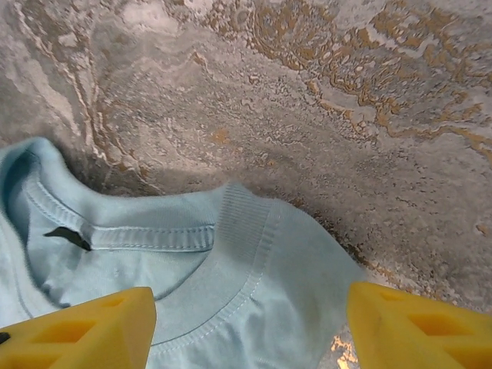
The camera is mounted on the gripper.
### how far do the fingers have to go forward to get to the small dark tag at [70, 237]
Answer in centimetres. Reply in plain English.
Depth-wise, along the approach, the small dark tag at [70, 237] lies in front of the fingers by 5.8 centimetres.

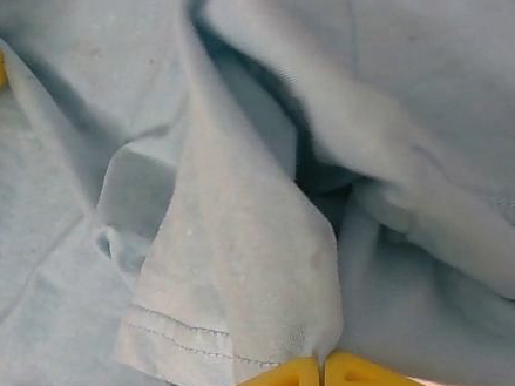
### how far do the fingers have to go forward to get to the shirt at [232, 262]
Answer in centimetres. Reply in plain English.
Depth-wise, along the approach, the shirt at [232, 262] lies in front of the fingers by 2.8 centimetres.

